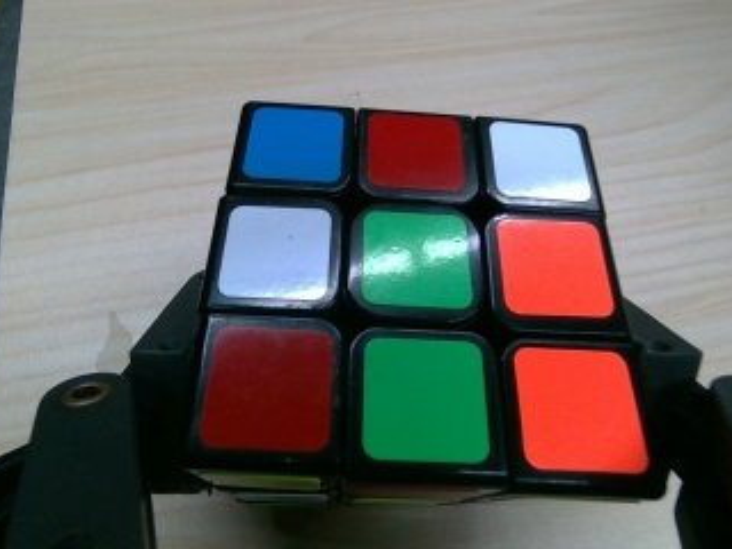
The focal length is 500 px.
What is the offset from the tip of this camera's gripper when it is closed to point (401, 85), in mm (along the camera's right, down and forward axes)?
(8, -76, 67)

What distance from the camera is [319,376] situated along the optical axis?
0.062 meters

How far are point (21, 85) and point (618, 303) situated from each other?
194mm

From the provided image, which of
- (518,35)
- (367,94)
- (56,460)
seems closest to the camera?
(56,460)

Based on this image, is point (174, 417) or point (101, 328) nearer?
point (174, 417)

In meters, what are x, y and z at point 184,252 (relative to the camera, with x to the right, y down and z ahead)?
(-0.052, -0.006, 0.139)

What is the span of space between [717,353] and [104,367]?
16.4 cm

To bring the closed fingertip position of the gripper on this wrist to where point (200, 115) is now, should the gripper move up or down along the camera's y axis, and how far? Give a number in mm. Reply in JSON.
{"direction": "up", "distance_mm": 61}

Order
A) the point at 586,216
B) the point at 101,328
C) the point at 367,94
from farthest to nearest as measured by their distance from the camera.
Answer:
the point at 367,94 > the point at 101,328 > the point at 586,216

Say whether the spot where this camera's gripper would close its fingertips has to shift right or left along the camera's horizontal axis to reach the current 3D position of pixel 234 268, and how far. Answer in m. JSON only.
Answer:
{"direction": "left", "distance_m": 0.023}

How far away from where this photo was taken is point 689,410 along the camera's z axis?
0.236 ft

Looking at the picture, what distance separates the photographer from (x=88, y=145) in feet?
0.510

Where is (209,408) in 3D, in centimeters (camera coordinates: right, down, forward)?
(-1.9, 1.6, 6.0)

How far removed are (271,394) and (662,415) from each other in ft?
0.190

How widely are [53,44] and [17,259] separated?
93mm

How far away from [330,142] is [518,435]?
0.051 m

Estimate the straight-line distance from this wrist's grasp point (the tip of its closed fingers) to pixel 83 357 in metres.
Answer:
0.078

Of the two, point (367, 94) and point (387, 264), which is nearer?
point (387, 264)

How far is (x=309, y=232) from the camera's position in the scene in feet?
0.235

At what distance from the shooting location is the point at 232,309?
0.065 meters

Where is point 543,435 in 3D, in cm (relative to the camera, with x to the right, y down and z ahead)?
(2.2, 2.0, 6.2)

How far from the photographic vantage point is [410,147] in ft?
0.262

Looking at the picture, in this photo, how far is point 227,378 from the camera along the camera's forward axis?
0.061m

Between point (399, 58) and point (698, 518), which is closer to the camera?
point (698, 518)

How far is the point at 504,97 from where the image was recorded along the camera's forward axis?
0.183m

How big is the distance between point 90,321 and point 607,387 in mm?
121

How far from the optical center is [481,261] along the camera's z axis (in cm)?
7.2
